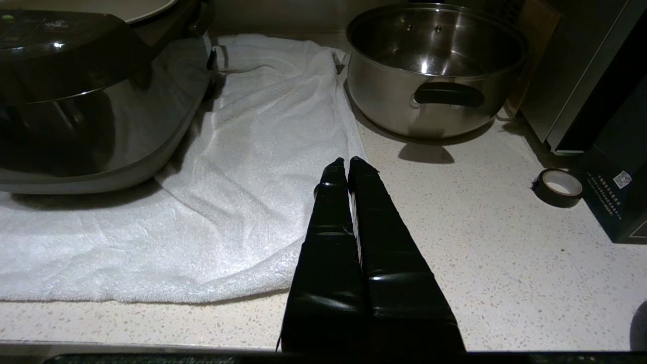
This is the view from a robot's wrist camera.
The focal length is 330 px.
- Does the gap between the lens and the spot at <395, 129> exceed 9 inches? Reply YES or NO.
- YES.
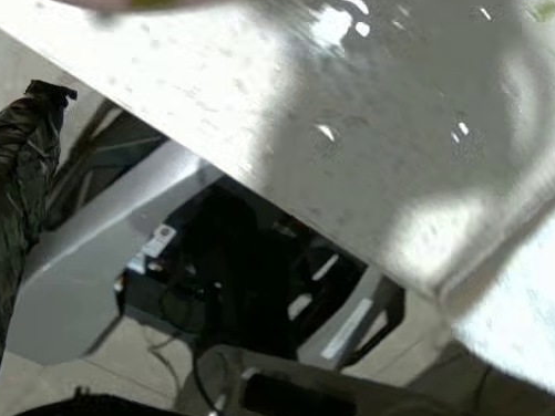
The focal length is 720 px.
- Does the gap between the lens and the spot at <544, 295> exceed 5 inches? Reply YES or NO.
- YES.
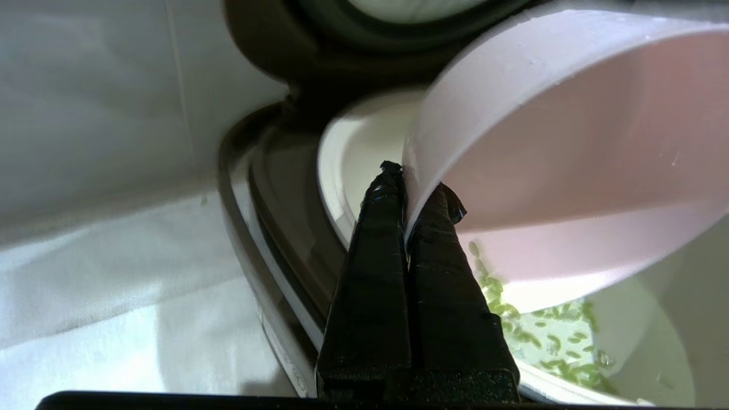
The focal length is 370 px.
- Does the gap between the lens and the spot at <224, 373> exceed 5 inches? Reply YES or NO.
- YES.
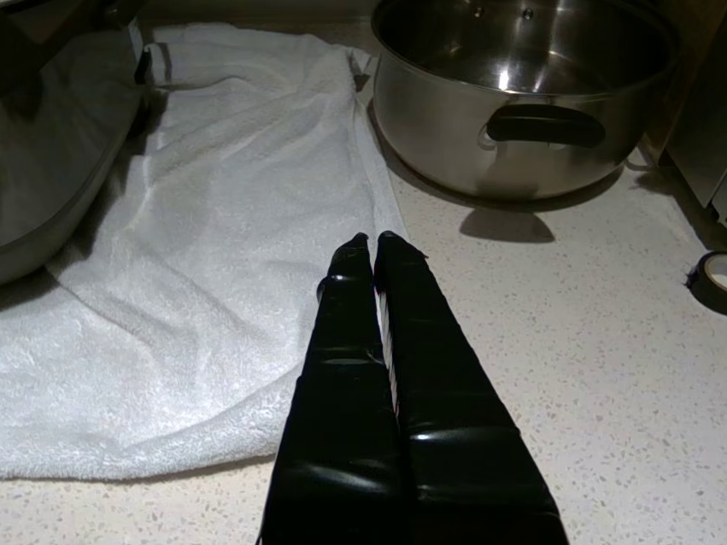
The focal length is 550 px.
- Does the gap between the lens and the spot at <178, 223> exceed 36 inches? Reply YES or NO.
- NO.
